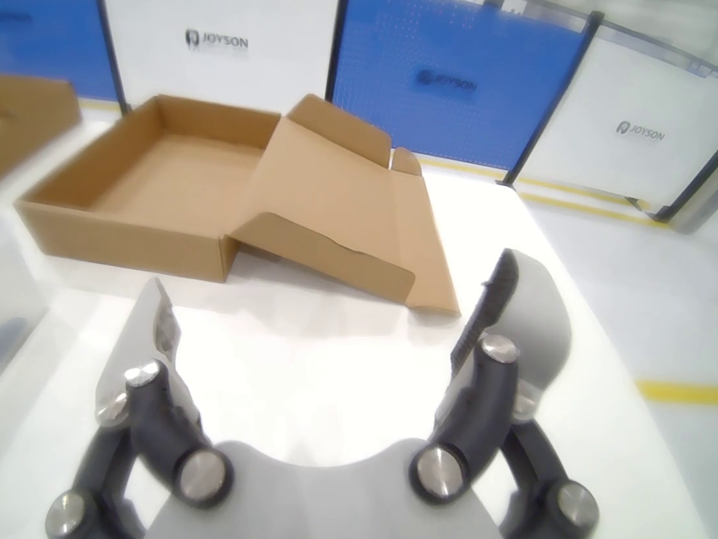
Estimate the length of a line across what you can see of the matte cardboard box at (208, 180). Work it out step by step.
Real size ≈ 48.9 cm
Edge pixels: (70, 161), (432, 211)
Apparent size = √((432 - 70)² + (211 - 161)²) = 365 px
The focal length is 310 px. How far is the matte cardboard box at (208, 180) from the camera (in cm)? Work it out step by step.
Distance = focal length × real size / apparent size = 310 × 48.9 / 365 = 41.5 cm
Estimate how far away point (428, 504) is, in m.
0.055
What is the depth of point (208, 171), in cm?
47.8
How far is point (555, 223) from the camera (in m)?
2.316
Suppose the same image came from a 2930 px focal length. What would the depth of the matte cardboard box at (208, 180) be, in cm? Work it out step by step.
Distance = focal length × real size / apparent size = 2930 × 48.9 / 365 = 392.5 cm
